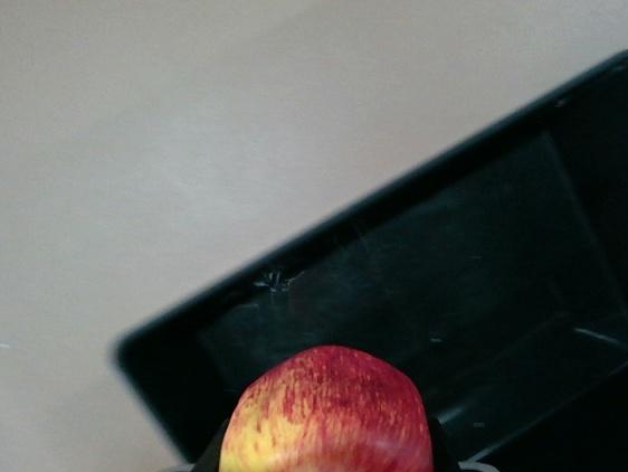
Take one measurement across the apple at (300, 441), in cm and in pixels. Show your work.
Real span ≈ 5.9 cm
Endpoints: (222, 441), (430, 441)
Span in the image = 430 - 222 = 208 px
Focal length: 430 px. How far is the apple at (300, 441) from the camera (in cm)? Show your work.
Depth = focal length · real span / span in the image = 430 · 5.9 / 208 = 12.2 cm
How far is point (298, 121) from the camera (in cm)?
30.6
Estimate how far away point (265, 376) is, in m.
0.14
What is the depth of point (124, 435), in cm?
31.3
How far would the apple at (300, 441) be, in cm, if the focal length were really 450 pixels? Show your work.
Depth = focal length · real span / span in the image = 450 · 5.9 / 208 = 12.8 cm
